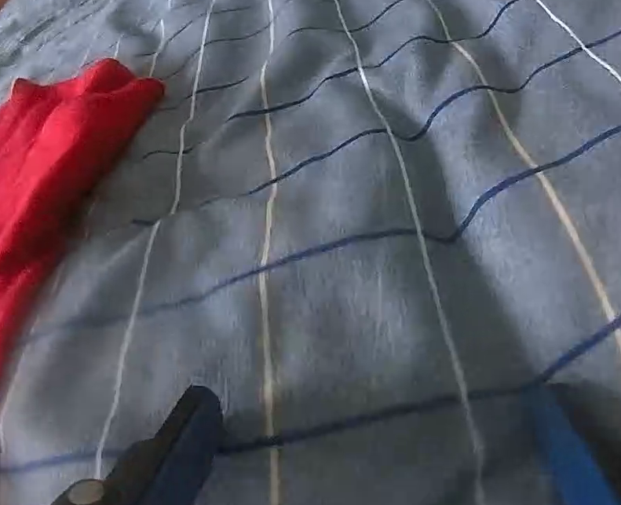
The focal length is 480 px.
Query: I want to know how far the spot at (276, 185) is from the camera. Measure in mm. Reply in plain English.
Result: Relative to the camera, the spot at (276, 185) sits at a depth of 181 mm.
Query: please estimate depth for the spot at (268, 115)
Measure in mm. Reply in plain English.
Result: Looking through the camera, the spot at (268, 115) is about 217 mm away.
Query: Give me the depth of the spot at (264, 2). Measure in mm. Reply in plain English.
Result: From the lens, the spot at (264, 2) is about 321 mm away.
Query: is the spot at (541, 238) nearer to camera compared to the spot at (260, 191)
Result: yes
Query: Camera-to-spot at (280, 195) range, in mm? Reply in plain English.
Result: The depth of the spot at (280, 195) is 177 mm.
